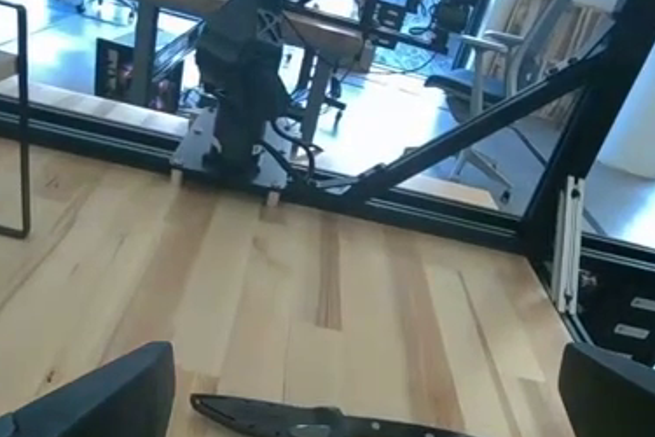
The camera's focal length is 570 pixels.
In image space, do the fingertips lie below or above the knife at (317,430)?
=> The fingertips appear above the knife at (317,430) in the image.
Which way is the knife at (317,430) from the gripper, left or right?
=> Left, as far as I can tell.
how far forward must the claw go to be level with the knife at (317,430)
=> Still 19.7 centimetres.
